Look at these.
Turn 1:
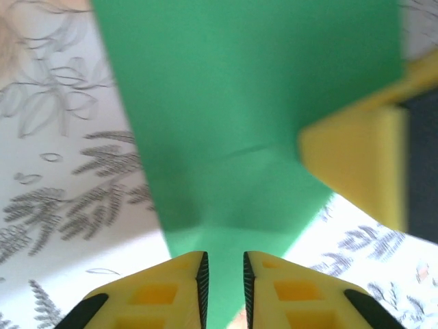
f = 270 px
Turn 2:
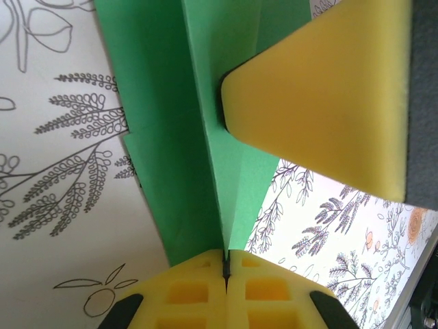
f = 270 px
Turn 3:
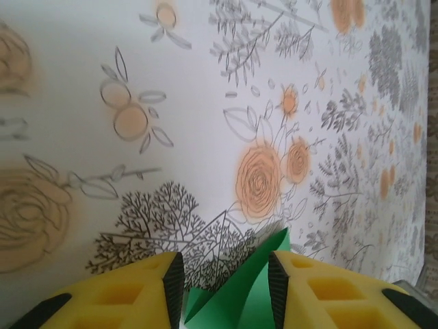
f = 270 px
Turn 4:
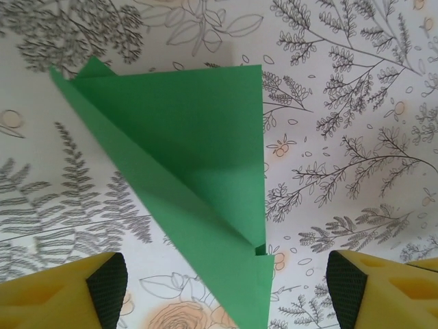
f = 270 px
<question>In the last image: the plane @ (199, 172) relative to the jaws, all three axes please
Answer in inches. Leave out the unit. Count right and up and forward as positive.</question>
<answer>[-0.5, +0.5, +1.8]</answer>
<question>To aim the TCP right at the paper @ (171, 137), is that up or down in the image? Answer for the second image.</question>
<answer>up</answer>
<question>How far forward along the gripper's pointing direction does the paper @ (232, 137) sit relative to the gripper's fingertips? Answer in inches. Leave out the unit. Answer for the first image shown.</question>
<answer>1.4</answer>
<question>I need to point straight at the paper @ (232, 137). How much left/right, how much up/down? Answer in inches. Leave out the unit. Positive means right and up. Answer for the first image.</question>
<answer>[+0.1, +1.3]</answer>
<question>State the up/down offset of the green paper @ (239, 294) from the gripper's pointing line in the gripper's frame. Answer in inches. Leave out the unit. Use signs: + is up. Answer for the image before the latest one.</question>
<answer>-1.1</answer>
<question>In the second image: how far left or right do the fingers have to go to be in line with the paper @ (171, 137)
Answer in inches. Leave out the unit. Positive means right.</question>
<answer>-0.7</answer>
